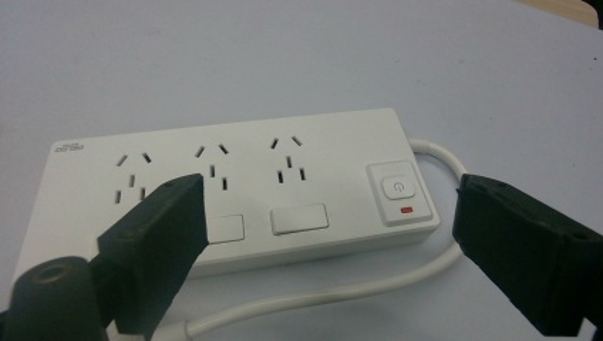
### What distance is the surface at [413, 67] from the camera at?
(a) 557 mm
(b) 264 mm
b

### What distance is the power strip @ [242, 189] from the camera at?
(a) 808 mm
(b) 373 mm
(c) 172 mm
c

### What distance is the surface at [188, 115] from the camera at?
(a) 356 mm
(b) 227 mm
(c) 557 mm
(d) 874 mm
b

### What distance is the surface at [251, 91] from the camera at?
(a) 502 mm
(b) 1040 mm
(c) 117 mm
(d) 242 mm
d

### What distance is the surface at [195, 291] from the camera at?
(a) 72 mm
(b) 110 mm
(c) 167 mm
c

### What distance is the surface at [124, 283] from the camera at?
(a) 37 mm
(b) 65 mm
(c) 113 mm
b

